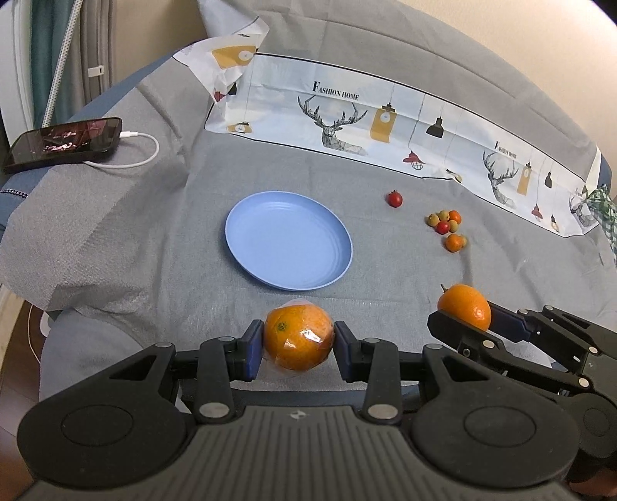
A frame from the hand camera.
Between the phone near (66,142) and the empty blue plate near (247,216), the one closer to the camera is the phone.
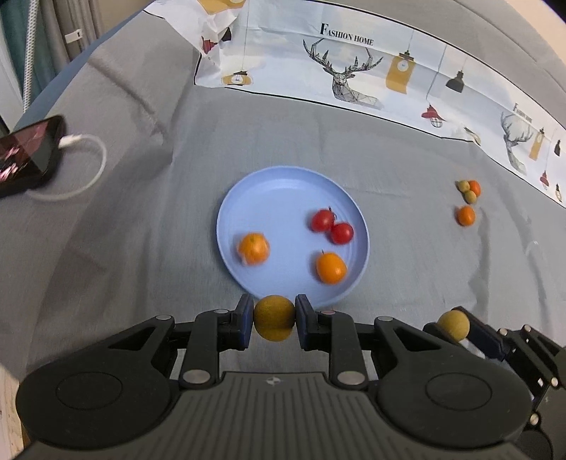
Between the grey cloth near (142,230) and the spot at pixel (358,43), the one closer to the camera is the grey cloth near (142,230).
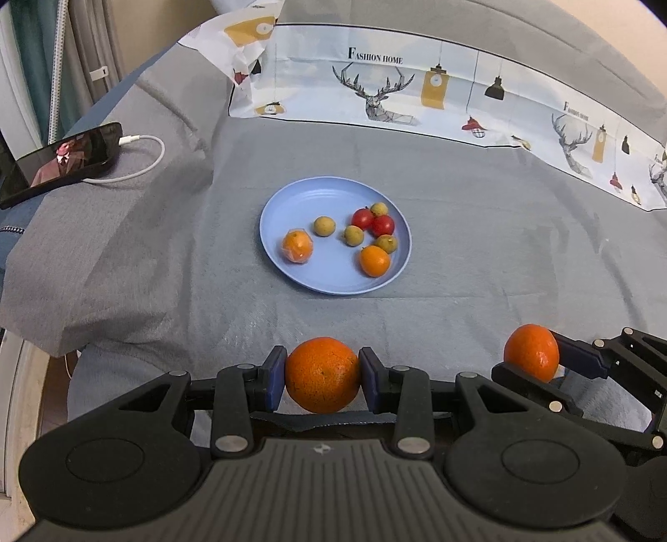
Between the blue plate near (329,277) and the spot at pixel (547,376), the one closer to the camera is the spot at pixel (547,376).
